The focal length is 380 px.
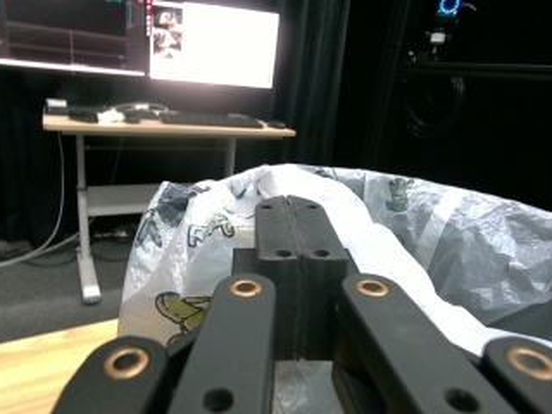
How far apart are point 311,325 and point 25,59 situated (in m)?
1.761

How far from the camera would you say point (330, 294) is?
8.1 cm

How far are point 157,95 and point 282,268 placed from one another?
5.855 ft

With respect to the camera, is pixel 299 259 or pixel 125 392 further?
pixel 299 259

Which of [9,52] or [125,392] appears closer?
[125,392]

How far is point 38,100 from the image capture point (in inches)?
59.14

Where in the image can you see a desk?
(168,128)

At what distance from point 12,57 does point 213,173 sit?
968mm

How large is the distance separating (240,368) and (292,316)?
0.031 metres

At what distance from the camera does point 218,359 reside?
5.3 centimetres

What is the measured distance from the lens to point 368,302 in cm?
6.9

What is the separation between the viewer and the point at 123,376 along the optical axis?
5.0cm

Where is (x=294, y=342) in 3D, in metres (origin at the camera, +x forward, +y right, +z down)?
(0.082, 0.004, 0.029)

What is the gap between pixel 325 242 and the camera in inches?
3.44

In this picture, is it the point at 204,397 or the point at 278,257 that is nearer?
the point at 204,397

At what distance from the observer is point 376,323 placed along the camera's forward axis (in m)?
0.064

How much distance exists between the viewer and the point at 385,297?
71 millimetres

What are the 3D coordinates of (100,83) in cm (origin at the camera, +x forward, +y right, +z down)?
(157.4, -76.4, -53.8)
